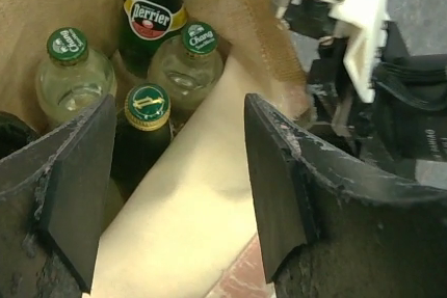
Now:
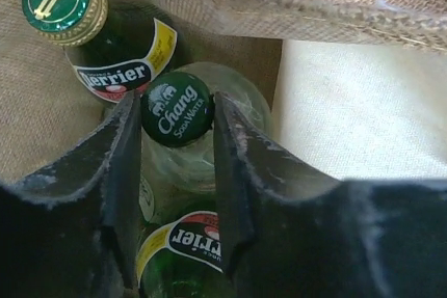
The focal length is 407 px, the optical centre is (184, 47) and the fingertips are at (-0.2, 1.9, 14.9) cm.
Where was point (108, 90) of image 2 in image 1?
[142, 23]
